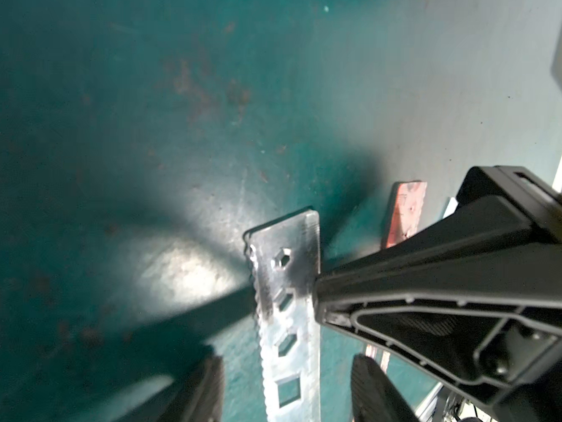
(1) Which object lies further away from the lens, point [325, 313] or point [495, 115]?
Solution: point [495, 115]
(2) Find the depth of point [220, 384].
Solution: about 3.7 inches
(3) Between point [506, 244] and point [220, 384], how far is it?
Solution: about 4.3 inches
